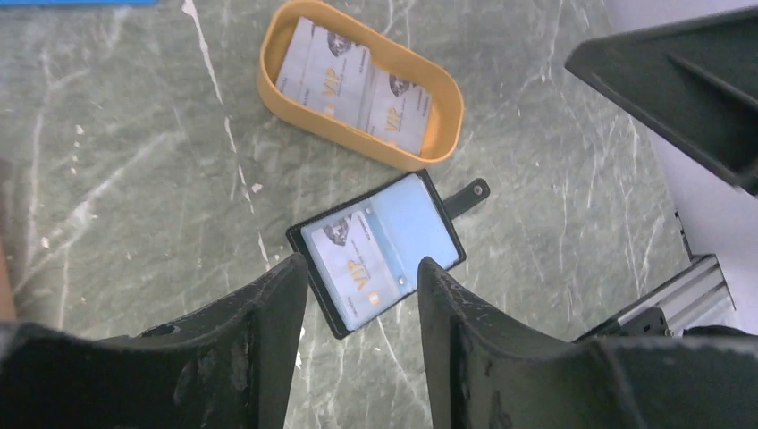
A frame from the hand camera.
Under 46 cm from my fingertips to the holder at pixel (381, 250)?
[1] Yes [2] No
[1] Yes
